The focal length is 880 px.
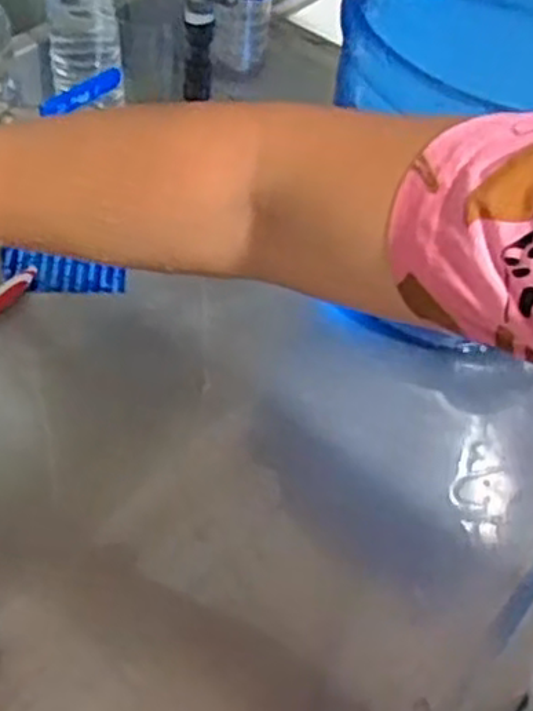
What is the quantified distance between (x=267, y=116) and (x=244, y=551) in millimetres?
533

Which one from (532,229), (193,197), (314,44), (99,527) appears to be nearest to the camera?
(532,229)

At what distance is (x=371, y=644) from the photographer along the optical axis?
2.718 ft

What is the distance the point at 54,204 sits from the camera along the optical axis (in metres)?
0.393

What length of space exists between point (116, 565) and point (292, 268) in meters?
0.498

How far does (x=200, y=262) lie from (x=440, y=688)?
0.334m

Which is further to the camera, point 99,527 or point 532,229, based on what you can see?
point 99,527

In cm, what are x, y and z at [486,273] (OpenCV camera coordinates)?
(7.5, -2.8, 30.2)

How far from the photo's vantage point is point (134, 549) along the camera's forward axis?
0.801 m

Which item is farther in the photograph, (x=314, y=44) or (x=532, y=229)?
(x=314, y=44)

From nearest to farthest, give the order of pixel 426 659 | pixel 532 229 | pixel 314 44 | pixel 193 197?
1. pixel 532 229
2. pixel 193 197
3. pixel 426 659
4. pixel 314 44

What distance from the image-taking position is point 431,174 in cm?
31.5

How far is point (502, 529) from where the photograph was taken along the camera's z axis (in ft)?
1.990

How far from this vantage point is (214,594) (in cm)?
82.2

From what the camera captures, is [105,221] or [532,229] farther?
[105,221]

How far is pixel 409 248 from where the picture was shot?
0.319 metres

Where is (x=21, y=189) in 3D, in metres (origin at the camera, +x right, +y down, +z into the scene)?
(-0.111, -0.075, 0.394)

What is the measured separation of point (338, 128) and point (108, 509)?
1.677ft

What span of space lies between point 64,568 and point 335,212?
0.531 m

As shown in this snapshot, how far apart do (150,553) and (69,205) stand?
482 mm

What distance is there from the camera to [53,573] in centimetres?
77.4

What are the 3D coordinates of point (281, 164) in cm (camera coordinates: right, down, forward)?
(0.6, -7.8, 35.7)

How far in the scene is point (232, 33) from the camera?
87.7 centimetres
